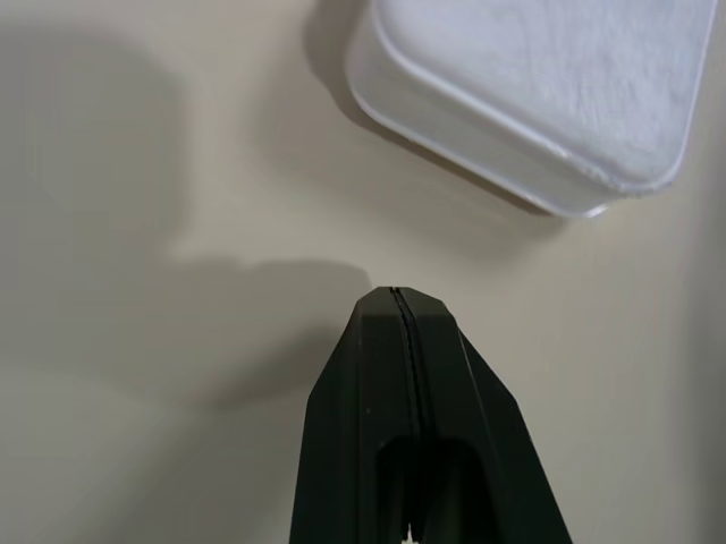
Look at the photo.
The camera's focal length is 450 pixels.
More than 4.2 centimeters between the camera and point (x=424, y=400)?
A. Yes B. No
A.
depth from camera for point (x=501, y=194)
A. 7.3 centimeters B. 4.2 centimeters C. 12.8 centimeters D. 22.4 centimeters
C.
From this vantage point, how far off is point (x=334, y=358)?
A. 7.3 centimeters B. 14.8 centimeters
A.
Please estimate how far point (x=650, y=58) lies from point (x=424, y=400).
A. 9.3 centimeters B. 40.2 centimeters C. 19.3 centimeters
A.
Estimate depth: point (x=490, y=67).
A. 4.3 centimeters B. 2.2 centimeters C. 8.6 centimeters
C.
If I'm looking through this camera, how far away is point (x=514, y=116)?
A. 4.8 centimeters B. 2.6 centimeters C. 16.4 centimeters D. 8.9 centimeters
D.
